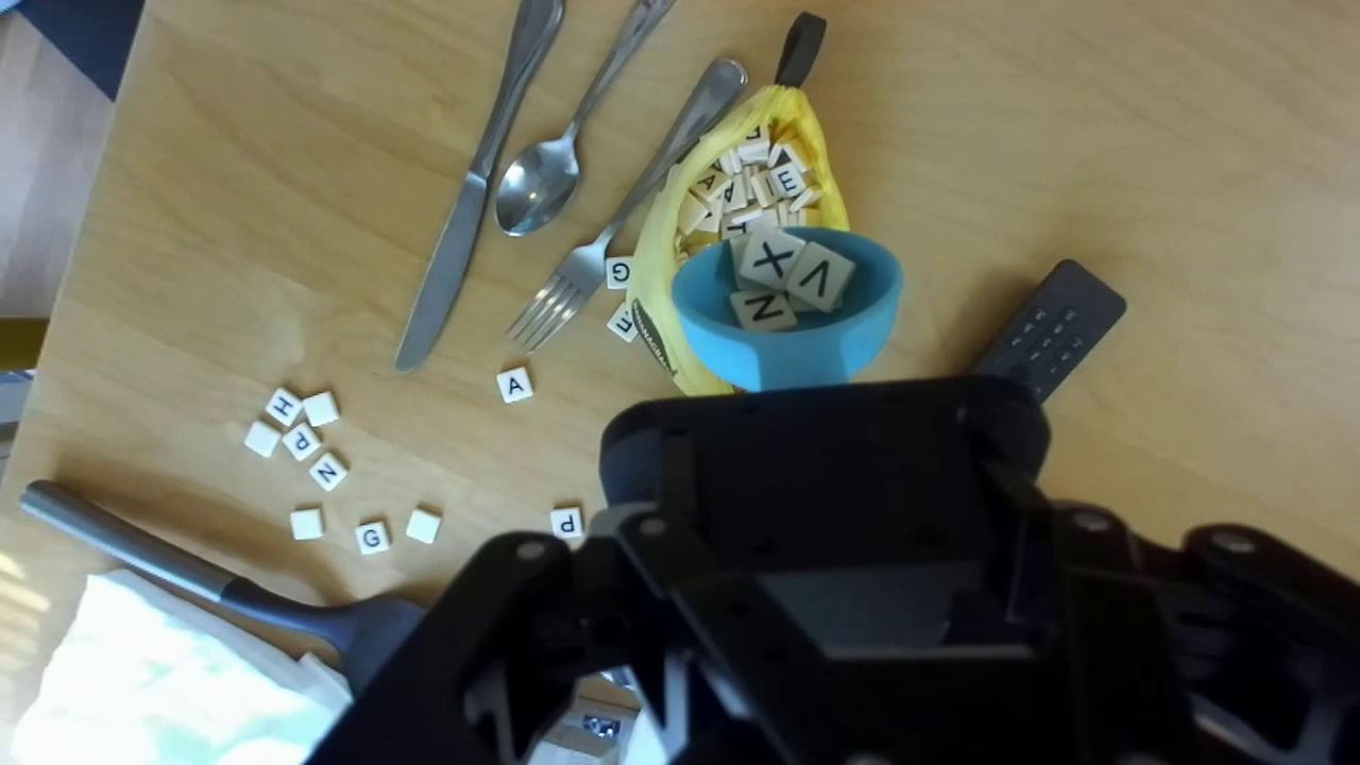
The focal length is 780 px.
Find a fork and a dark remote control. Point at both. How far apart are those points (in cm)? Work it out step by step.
Fork: at (582, 274), depth ≈ 48.1 cm
Dark remote control: at (1051, 328), depth ≈ 43.3 cm
Gap across the image ≈ 26.9 cm
Depth gap = 48.1 - 43.3 = 4.8 cm
Straight-line distance = √(gap across the image² + depth gap²) = √(26.9² + 4.8²) = 27.3 cm
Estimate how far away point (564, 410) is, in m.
0.49
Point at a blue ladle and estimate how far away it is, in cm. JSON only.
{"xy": [786, 362], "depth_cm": 19.9}
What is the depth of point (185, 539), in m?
0.53
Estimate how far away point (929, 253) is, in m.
0.46
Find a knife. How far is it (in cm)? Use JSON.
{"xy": [456, 234], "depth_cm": 48.4}
